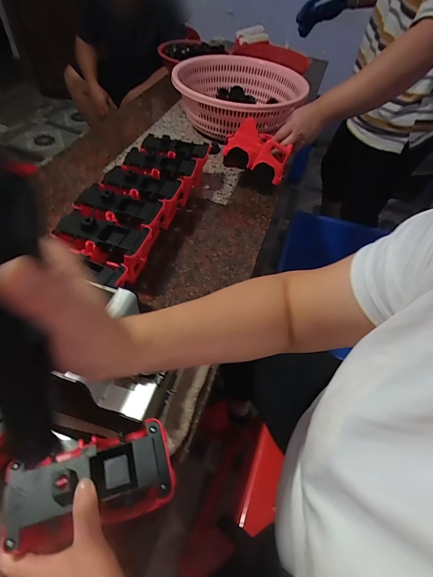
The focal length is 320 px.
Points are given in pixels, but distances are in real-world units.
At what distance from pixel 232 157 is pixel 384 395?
2.272 ft

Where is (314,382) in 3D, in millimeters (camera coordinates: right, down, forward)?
(166, 160, 550)

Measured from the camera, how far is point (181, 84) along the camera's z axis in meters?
0.86

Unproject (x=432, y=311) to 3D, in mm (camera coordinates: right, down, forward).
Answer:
(135, 14, 202)

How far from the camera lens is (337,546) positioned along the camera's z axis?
0.662ft

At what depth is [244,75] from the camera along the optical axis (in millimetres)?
1063

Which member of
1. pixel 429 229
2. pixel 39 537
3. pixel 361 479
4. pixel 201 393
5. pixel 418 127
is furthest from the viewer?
pixel 418 127

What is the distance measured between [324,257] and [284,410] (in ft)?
2.85

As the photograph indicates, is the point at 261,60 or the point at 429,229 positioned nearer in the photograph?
the point at 429,229

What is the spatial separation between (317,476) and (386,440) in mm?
64

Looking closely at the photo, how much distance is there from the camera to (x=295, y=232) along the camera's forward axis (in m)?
1.25

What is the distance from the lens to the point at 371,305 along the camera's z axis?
0.25 metres

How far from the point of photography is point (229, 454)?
100.0cm

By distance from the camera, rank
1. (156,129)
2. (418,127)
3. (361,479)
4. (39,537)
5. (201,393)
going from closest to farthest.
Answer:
(361,479), (39,537), (201,393), (418,127), (156,129)

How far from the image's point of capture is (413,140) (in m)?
0.90

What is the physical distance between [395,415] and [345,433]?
0.04 meters

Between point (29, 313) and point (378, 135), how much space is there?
104.3 centimetres

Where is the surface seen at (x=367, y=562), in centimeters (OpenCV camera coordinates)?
(8.5, 15.4, 18.1)

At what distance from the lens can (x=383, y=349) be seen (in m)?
0.23

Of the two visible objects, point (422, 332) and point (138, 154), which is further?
point (138, 154)

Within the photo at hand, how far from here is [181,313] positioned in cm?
27.4

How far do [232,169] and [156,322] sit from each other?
27.78 inches

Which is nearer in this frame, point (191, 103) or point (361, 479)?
point (361, 479)
